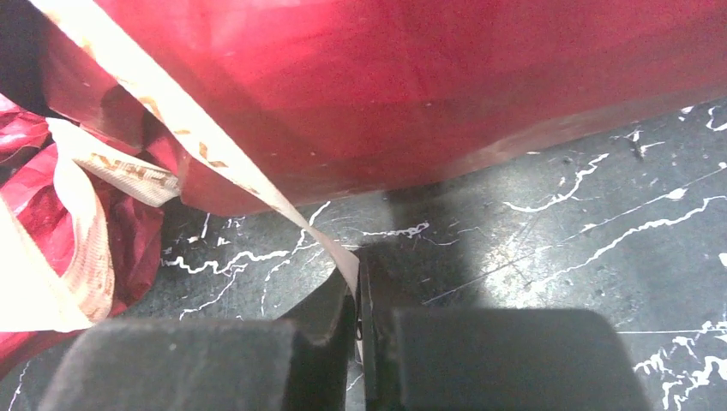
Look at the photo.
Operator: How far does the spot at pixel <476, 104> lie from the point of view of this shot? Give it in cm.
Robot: The camera is 7.2cm from the spot at pixel <476, 104>.
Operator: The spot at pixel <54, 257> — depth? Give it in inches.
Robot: Its depth is about 4.5in.
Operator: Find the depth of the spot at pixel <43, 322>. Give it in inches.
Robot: Close to 3.6in.
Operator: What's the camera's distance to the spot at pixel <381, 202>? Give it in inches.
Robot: Roughly 6.0in.
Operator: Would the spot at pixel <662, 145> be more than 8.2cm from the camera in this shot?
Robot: yes
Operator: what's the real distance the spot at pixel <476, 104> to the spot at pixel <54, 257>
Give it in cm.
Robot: Best guess: 13.1cm.
